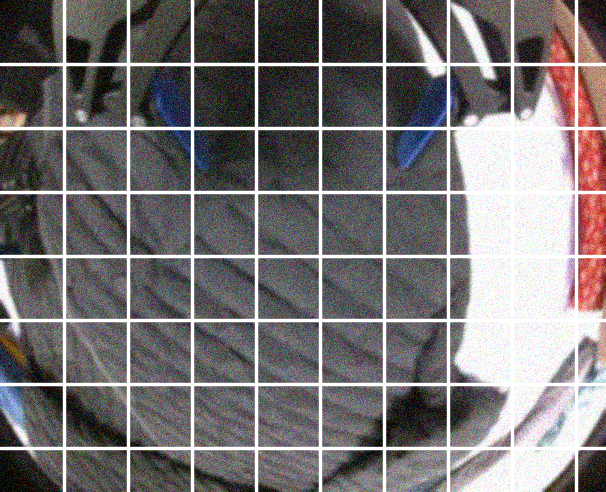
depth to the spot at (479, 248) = 0.127 m
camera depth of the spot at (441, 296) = 0.132 m
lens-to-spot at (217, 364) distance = 0.126 m
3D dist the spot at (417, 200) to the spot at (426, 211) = 0.009 m
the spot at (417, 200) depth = 0.121 m
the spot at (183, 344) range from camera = 0.122 m
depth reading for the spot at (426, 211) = 0.122 m
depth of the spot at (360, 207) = 0.120 m
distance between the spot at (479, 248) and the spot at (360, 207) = 0.094 m
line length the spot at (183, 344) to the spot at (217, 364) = 0.025 m
